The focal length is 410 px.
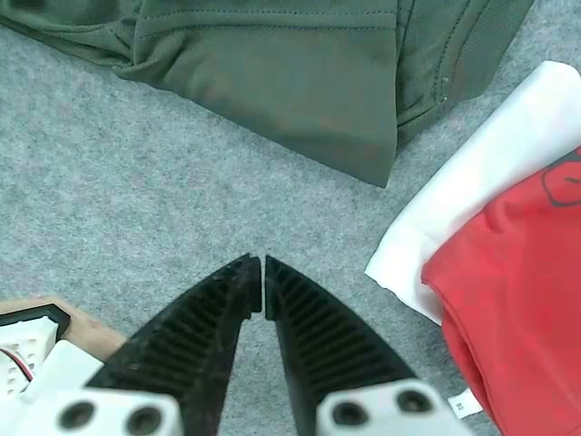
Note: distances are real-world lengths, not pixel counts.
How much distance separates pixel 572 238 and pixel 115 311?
10.28 inches

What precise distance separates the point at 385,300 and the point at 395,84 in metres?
0.130

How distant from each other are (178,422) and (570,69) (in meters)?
0.231

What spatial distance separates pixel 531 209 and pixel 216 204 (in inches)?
6.52

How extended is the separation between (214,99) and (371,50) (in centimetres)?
8.1

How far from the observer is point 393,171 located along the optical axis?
0.750ft

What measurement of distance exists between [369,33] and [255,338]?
0.188 metres

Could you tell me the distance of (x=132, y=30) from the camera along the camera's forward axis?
7.45 inches

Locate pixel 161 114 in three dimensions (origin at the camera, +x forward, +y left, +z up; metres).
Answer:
(0.209, 0.063, 0.050)

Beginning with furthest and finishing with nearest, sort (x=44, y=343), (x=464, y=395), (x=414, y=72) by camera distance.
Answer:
(x=464, y=395)
(x=44, y=343)
(x=414, y=72)

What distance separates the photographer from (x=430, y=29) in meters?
0.203

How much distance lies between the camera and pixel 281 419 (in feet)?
0.948

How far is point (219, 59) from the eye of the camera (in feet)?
0.659

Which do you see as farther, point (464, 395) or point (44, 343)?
point (464, 395)

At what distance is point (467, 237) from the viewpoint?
21.2 centimetres

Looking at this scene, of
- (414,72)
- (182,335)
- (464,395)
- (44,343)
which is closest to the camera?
(182,335)

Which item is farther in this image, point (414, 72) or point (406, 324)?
point (406, 324)

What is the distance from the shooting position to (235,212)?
0.231 m

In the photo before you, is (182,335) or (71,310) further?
(71,310)

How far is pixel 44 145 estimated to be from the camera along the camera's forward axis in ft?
0.693

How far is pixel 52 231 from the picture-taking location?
228 millimetres

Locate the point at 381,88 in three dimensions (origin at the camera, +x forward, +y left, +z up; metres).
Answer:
(0.211, -0.049, 0.063)

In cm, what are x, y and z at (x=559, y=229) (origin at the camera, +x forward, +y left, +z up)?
(21.9, -14.5, -0.9)
